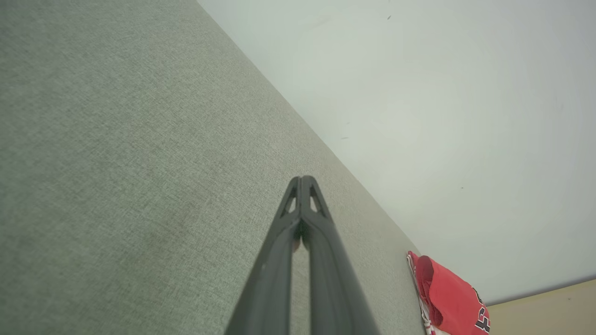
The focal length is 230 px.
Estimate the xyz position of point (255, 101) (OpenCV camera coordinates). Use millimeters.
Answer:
(-76, -135, 392)

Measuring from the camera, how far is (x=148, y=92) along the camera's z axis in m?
0.21

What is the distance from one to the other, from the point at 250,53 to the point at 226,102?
298 mm

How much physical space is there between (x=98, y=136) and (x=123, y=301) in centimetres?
11.8

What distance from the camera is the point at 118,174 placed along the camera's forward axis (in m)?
0.16

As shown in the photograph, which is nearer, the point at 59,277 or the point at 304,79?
the point at 59,277

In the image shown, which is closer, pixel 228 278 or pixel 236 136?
pixel 228 278

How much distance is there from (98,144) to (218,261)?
0.418 feet

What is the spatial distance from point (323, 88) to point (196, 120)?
40.0 centimetres

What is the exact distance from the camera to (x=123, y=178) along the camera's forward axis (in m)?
0.16

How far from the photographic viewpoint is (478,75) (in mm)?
475

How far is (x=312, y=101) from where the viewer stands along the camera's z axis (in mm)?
585

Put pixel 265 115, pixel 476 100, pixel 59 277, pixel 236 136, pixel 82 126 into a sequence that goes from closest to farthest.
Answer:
pixel 59 277, pixel 82 126, pixel 236 136, pixel 265 115, pixel 476 100

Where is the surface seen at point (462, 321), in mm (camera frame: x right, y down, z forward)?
(342, 301, 452)

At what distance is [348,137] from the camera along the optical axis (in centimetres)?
62.5

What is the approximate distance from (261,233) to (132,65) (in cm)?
21.4

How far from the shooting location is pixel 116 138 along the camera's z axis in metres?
0.17

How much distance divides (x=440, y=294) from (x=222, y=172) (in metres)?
0.50

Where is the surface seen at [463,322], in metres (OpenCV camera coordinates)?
(0.345, 0.304, 0.452)

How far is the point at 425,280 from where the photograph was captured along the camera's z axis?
1.552 feet

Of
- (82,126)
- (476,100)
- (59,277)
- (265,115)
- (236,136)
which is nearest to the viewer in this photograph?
(59,277)

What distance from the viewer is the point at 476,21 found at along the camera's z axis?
42.0cm

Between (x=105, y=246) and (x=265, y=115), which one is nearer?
(x=105, y=246)
